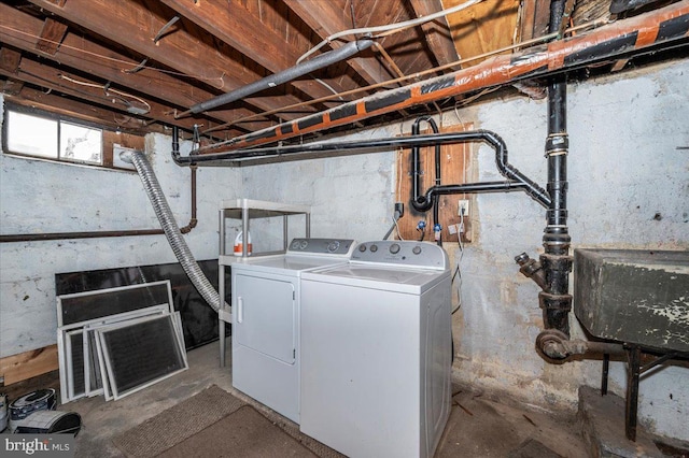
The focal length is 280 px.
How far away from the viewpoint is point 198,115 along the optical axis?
252 centimetres

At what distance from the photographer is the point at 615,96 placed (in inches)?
65.8

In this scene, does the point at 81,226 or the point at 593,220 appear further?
the point at 81,226

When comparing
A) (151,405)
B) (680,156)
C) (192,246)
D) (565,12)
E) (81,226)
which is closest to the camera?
(565,12)

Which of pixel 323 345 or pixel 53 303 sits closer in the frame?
pixel 323 345

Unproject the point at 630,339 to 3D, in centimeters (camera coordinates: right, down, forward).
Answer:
(119, 46, 115)

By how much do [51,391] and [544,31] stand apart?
11.8 feet

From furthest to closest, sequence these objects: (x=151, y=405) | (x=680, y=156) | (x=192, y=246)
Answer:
(x=192, y=246), (x=151, y=405), (x=680, y=156)

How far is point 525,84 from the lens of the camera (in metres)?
1.69

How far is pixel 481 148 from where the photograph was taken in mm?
2045

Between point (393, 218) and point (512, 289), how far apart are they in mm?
1019

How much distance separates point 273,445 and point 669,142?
2823 millimetres

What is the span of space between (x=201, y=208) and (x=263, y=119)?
131cm

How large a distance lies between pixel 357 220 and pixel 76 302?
7.71ft

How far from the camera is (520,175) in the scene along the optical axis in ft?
5.82

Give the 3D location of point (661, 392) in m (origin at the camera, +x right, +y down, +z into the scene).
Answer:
(1.82, 0.94, 1.59)

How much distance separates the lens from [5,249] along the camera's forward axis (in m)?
2.01

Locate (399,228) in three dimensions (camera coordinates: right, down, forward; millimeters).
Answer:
(471, -5, 2354)

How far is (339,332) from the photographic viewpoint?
1.48 meters

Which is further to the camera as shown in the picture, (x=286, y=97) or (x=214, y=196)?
(x=214, y=196)

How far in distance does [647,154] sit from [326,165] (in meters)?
2.28

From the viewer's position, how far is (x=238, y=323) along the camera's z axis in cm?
205

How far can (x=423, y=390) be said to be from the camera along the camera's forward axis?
132 cm
